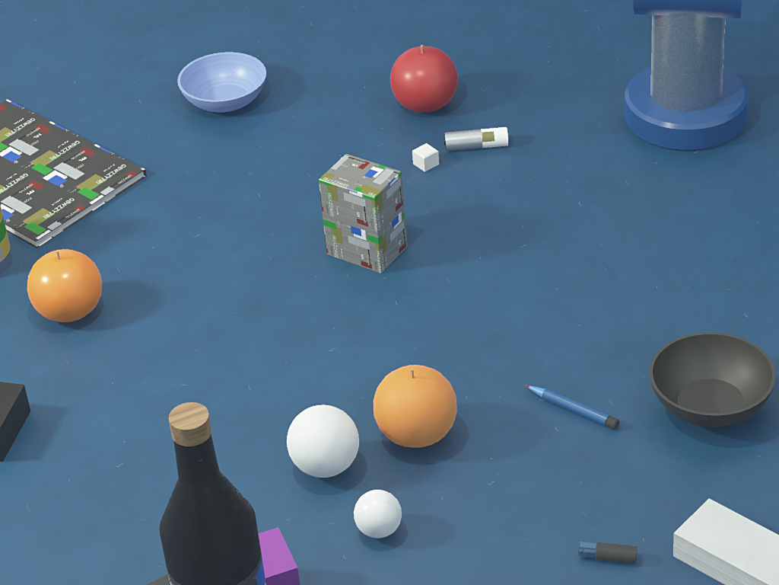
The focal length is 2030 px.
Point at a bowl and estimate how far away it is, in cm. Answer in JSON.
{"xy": [222, 81], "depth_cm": 240.4}
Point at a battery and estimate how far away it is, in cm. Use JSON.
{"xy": [476, 139], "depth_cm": 226.0}
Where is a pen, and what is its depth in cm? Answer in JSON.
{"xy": [576, 407], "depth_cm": 192.2}
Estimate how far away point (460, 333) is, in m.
2.031
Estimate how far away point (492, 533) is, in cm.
181.6
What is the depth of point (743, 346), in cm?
193.6
